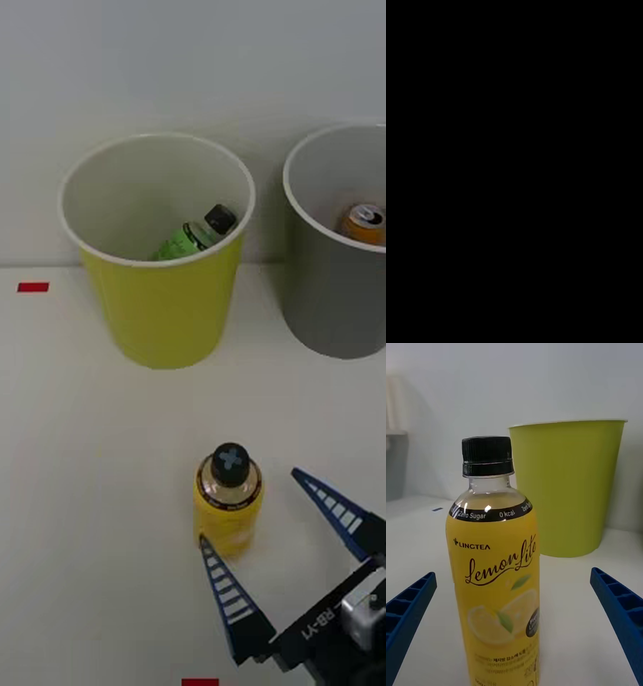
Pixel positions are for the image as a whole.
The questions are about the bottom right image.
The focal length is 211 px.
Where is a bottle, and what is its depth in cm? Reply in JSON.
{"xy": [496, 584], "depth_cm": 12.4}
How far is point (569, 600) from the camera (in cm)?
27.8
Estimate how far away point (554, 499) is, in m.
0.343
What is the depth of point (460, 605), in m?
0.140
